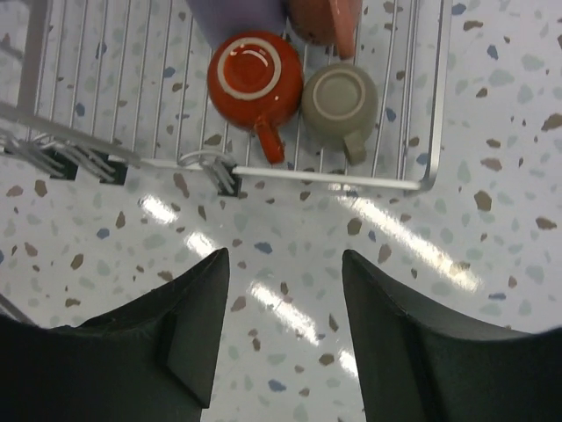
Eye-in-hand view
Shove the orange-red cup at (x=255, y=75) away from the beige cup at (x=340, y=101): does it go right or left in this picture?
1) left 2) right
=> 1
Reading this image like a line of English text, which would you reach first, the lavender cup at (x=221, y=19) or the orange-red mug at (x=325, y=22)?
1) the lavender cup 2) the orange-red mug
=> 1
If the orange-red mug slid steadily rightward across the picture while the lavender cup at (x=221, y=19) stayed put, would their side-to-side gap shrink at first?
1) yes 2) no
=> 2
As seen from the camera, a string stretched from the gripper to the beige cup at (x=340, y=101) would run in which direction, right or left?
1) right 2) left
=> 1
